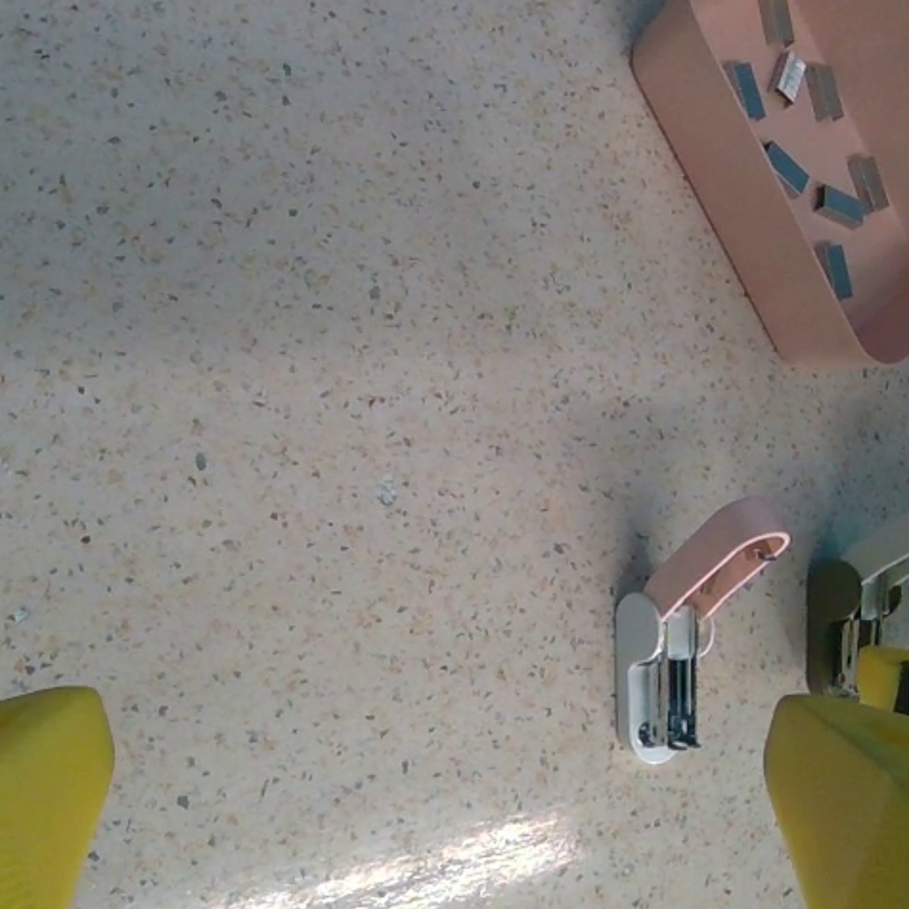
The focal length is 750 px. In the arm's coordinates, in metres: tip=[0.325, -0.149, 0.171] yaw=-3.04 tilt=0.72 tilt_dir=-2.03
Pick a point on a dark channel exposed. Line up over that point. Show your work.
Dark channel exposed: pixel (668, 674)
Spot straight below the gripper: (229, 619)
Offset right in the image ≈ 0.157 m
Offset up in the image ≈ -0.024 m
Image right, in the arm's axes = (cos(yaw), sin(yaw)) = (cos(-3.04), sin(-3.04)) = (-0.995, -0.101)
Image up, in the arm's axes = (-sin(yaw), cos(yaw)) = (0.101, -0.995)
Move = offset right * image right + offset up * image up = 0.157 * (-0.995, -0.101) + (-0.024) * (0.101, -0.995) = (-0.159, 0.008) m
Goal = tip + move = (0.325, -0.149) + (-0.159, 0.008) = (0.166, -0.141) m
Length of the move = sqrt((-0.159)^2 + 0.008^2) = 0.159 m
Lined up already (within 0.02 m)? 0.159 >= 0.02, so no
